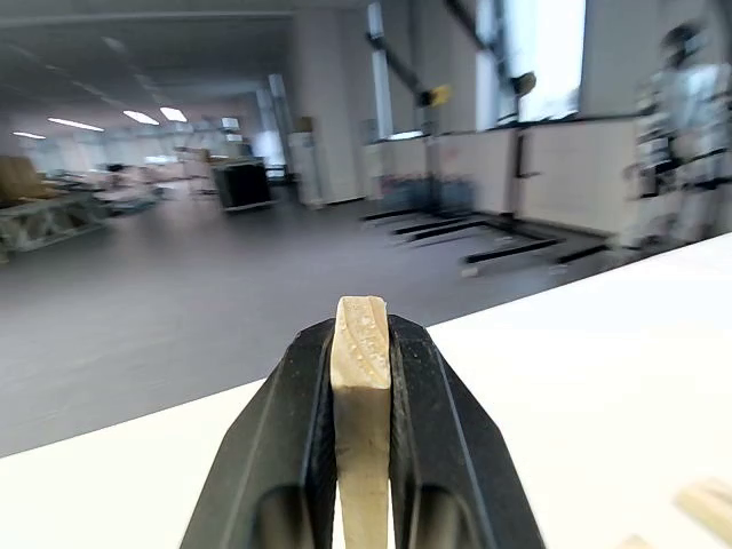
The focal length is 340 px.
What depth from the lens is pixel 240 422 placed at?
0.215ft

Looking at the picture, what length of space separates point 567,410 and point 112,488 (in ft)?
1.62

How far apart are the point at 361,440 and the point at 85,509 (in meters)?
0.42

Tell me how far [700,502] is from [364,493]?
34.1 cm

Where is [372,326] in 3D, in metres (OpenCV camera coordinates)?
(0.002, 0.007, 0.084)

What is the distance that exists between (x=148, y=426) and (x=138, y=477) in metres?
0.08

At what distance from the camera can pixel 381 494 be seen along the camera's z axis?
82 mm

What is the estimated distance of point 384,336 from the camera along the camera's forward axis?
0.265 feet

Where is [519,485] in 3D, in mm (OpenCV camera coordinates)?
(25, 30, 56)

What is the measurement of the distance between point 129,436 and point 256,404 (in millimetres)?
466

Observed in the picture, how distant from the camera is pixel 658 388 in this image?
0.40m

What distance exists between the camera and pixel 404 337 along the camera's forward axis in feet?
0.26

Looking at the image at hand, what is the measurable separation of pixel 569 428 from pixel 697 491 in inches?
4.15

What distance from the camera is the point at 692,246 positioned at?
29.61 inches

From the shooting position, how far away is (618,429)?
0.36 meters

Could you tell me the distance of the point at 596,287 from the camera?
635 mm

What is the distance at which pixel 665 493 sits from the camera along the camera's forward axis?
11.39 inches

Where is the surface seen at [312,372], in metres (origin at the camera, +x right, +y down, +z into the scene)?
(-0.011, 0.015, 0.072)
